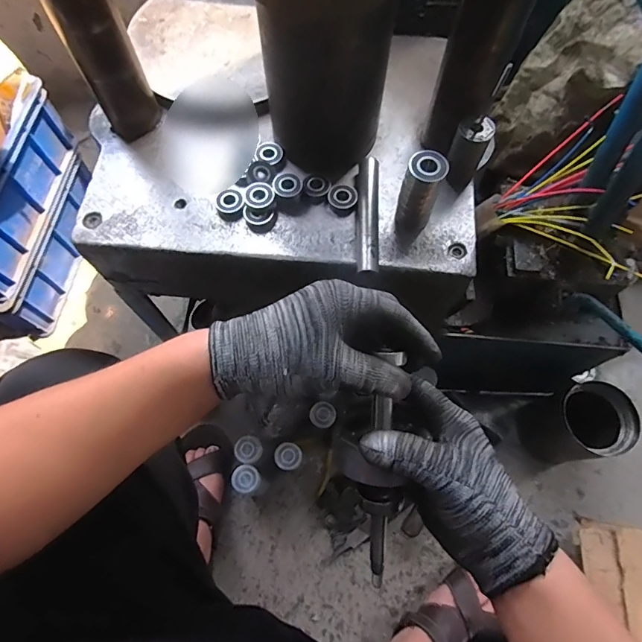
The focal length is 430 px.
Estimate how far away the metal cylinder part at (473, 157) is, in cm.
48.9
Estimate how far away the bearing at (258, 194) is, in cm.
49.2
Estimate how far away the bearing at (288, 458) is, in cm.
71.7
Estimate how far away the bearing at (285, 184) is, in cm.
50.0
